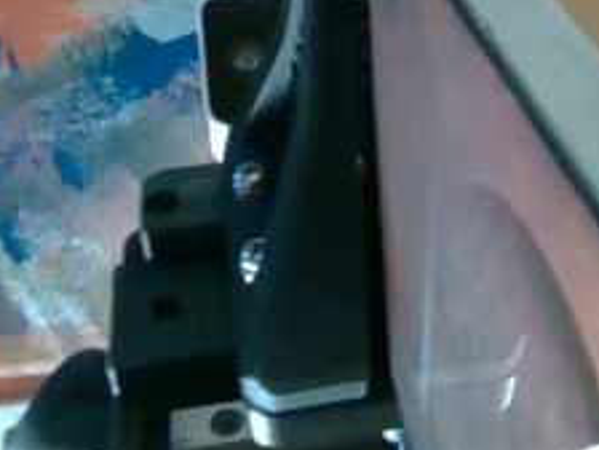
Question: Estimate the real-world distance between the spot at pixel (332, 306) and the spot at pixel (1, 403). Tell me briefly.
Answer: Best guess: 0.856 m.

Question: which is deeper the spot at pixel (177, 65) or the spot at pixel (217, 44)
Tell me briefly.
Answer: Looks like the spot at pixel (177, 65).

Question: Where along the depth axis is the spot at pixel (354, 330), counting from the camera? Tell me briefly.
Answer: The depth is 0.136 m.

